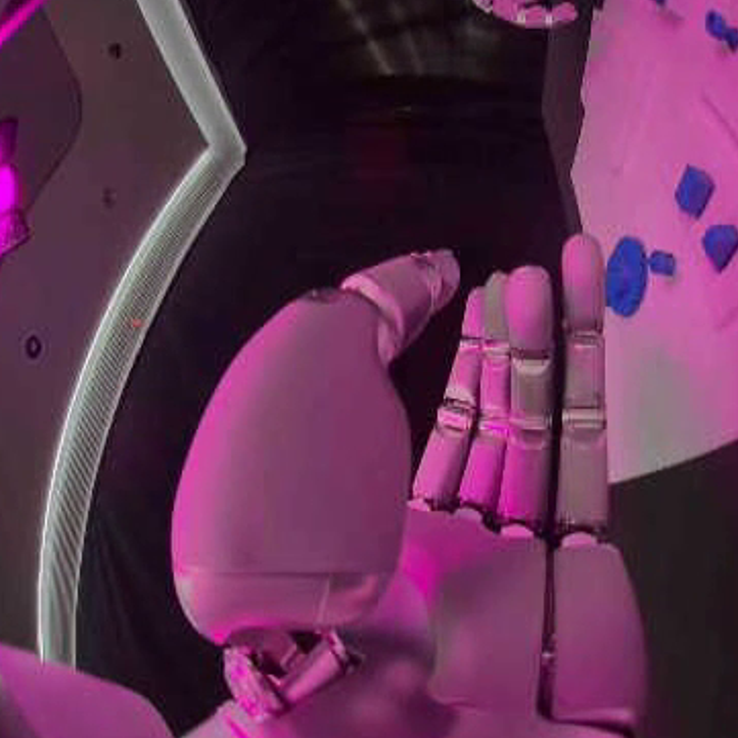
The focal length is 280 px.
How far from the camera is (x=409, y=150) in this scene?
0.987 metres

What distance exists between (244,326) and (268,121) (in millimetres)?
1156

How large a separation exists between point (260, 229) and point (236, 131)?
0.838 m

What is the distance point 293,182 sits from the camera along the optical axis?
3.823 ft

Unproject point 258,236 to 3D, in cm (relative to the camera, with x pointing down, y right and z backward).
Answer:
(-46.0, -49.5, -111.5)

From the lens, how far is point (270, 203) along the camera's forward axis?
3.840ft

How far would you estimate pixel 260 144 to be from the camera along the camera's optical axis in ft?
4.776

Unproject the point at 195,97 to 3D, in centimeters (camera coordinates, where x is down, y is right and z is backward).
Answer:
(-126.9, -109.1, -116.8)

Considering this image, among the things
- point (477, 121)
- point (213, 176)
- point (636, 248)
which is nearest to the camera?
point (636, 248)

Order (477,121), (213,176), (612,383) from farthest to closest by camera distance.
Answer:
1. (213,176)
2. (477,121)
3. (612,383)

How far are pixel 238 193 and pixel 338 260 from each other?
0.889 metres

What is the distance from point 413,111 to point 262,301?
3.203ft

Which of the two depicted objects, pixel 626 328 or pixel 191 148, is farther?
pixel 191 148

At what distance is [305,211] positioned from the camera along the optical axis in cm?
106.0

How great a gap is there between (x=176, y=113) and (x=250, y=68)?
1.560 ft

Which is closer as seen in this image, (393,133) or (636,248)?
(636,248)

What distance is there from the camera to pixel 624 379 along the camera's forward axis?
0.186m

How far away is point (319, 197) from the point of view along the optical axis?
105.9 centimetres

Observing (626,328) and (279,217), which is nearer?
(626,328)

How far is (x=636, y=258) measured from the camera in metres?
0.151

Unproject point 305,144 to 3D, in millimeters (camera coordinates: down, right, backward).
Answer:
(-943, -357, -1257)

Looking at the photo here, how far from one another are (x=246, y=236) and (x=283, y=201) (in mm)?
211

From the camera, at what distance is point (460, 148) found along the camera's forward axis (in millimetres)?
904
